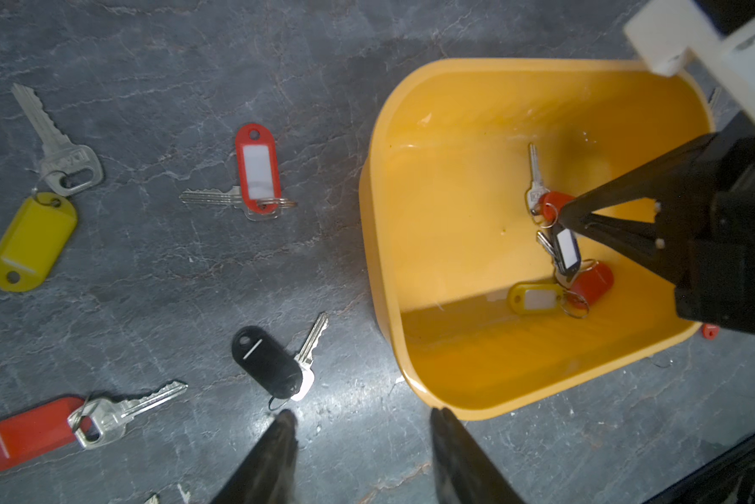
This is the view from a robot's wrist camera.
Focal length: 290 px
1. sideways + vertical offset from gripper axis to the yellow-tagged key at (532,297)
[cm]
Right: 13.2 cm, down: 3.8 cm
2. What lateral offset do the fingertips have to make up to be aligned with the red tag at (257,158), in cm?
Left: 6.3 cm
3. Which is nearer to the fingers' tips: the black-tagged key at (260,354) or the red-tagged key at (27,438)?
The black-tagged key
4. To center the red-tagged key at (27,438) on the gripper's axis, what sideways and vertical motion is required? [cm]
Left: 16.8 cm, down: 5.1 cm
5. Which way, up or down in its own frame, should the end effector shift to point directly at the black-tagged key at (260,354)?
Down
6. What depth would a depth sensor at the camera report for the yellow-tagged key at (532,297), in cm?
22.3 cm
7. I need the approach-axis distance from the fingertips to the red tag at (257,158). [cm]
11.3 cm
